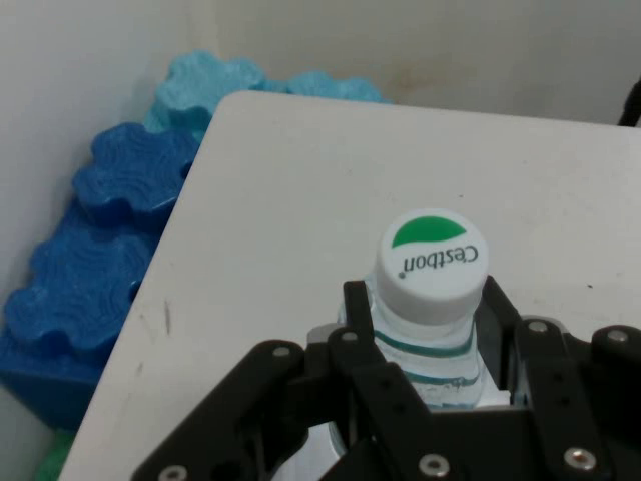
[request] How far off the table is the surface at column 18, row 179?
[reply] 2cm
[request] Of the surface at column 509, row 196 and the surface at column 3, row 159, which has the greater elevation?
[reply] The surface at column 3, row 159
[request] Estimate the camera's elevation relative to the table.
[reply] 43cm
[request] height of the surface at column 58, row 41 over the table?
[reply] 8cm
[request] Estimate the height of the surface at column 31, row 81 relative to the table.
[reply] 8cm
